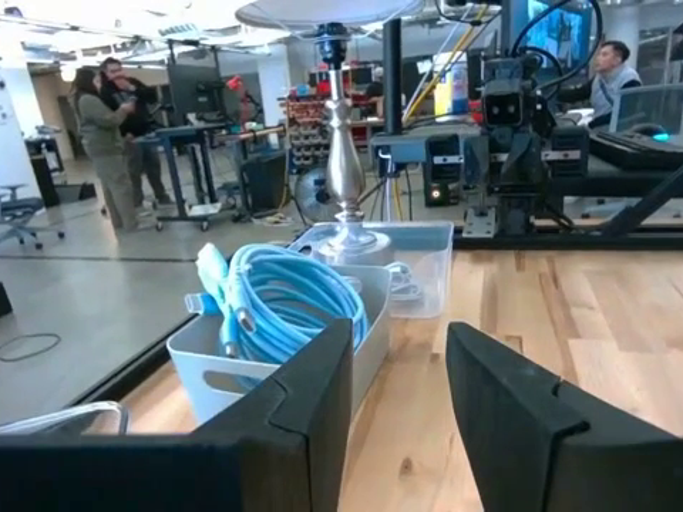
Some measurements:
Input: Is pixel <576, 236> at less than 40 cm from the camera?
[1] Yes [2] No
Output: 2
Input: Which is further off, pixel <124, 255> or pixel <530, 464>?
[1] pixel <124, 255> [2] pixel <530, 464>
Output: 1
Input: How far is pixel <386, 245> from me, looking through this camera?
[1] 34 cm [2] 88 cm [3] 55 cm [4] 21 cm
Output: 3
